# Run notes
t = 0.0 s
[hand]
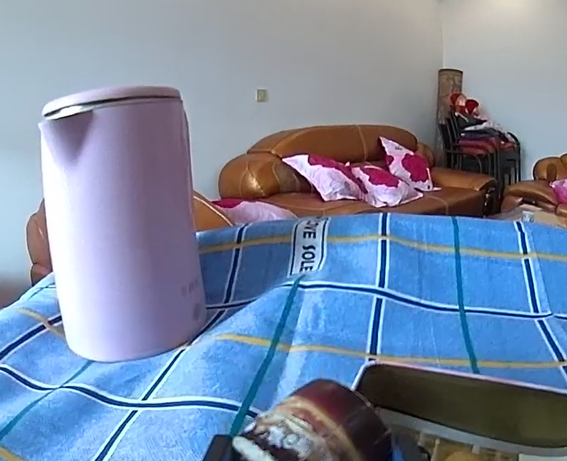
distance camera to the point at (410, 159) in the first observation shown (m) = 3.103
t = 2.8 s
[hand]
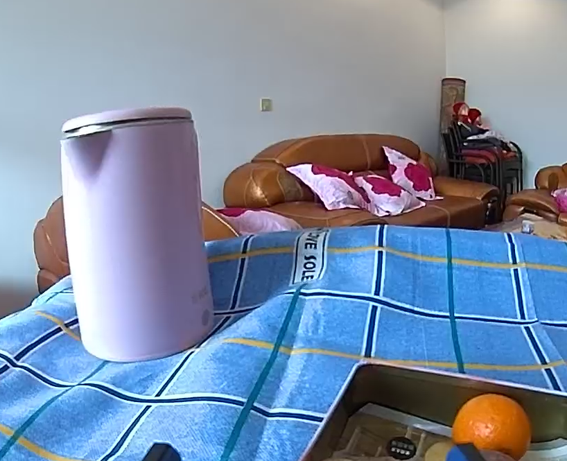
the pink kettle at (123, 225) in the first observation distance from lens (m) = 0.307
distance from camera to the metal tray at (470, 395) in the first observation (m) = 0.202
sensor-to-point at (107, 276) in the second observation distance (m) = 0.339
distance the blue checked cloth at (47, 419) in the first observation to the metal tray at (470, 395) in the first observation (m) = 0.272
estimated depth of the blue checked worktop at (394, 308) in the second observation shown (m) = 0.388
